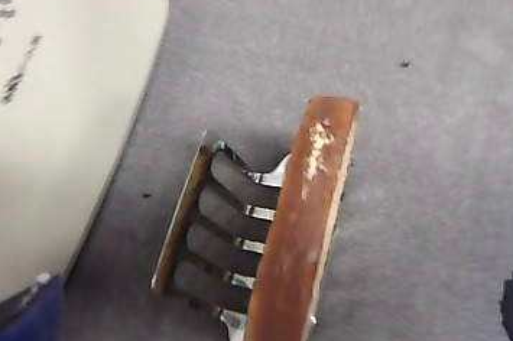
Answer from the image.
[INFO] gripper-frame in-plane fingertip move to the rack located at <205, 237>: 4 cm to the left, then 9 cm down
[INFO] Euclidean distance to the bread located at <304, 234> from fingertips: 7 cm
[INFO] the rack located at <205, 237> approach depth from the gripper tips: 21 cm
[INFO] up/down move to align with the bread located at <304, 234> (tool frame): 2 cm down
